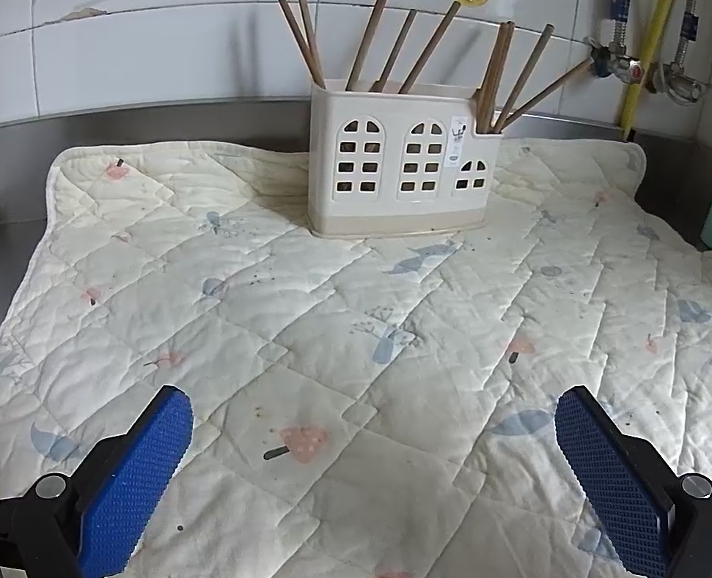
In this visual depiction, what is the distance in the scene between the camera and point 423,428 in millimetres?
255

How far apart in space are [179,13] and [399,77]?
0.26 m

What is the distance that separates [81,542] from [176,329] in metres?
0.27

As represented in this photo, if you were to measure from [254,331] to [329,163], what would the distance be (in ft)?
0.56

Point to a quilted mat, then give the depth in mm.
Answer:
(340, 375), 287 mm

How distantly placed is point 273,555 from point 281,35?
0.47 meters

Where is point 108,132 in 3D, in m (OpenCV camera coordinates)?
(-0.276, -0.167, 0.424)

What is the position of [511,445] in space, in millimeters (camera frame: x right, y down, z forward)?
(91, 94, 246)

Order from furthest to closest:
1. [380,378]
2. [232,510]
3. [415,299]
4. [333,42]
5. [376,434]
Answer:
[333,42]
[415,299]
[380,378]
[376,434]
[232,510]

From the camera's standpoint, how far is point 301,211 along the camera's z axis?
1.570 ft

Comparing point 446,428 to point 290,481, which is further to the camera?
point 446,428

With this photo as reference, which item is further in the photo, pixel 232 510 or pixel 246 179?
pixel 246 179

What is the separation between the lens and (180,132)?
1.445ft

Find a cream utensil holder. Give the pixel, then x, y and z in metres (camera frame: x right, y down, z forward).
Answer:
(402, 173), at (0.044, -0.108, 0.414)

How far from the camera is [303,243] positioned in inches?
16.62

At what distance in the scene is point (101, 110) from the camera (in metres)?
0.41

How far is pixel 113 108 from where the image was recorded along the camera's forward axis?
1.388ft

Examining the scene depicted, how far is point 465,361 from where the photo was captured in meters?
0.30

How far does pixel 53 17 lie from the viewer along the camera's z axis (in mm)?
345
